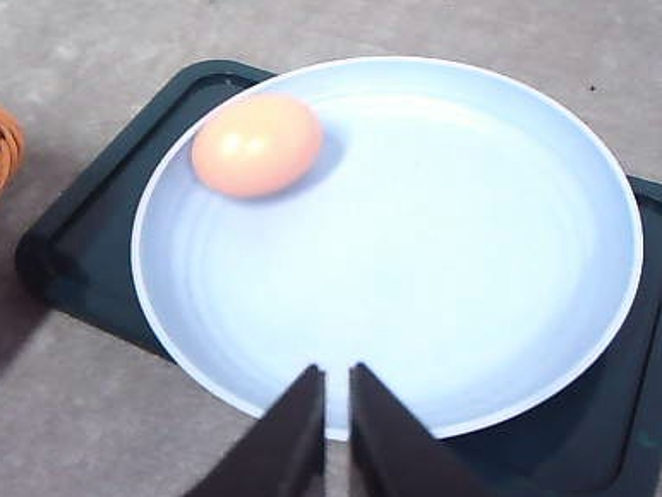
Edge to edge, the egg at pixel <256, 144> spans 59 millimeters.
